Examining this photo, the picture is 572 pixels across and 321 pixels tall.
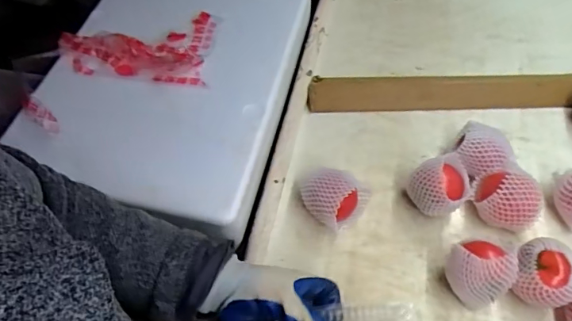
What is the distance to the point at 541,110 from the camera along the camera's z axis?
764 millimetres

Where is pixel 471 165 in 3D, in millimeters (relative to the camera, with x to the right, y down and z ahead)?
(269, 7, 670)

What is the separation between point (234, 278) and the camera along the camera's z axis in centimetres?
44.1

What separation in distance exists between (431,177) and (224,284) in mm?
326

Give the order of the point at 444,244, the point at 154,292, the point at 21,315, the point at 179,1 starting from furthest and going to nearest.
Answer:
the point at 179,1, the point at 444,244, the point at 154,292, the point at 21,315

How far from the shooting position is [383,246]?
0.644m

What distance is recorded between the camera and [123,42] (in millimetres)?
733

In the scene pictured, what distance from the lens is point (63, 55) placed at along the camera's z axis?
0.723m

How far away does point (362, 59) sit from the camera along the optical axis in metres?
0.833

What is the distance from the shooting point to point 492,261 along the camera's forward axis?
0.542 meters

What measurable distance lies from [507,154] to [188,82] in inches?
19.00

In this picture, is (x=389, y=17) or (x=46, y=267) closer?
(x=46, y=267)

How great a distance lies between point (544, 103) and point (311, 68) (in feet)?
1.303

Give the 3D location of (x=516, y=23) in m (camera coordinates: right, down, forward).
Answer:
(0.449, -0.268, 0.895)

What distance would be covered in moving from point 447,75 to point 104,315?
2.390ft

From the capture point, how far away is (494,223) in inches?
25.15

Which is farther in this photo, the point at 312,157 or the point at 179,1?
the point at 179,1

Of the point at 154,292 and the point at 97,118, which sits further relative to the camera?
the point at 97,118

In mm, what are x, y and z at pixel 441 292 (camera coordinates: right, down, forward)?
(203, 173, 607)

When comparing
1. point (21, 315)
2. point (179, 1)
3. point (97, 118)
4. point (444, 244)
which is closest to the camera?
point (21, 315)

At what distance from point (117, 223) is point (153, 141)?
10.97 inches

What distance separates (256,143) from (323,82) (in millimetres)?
206

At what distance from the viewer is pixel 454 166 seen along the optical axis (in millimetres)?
634
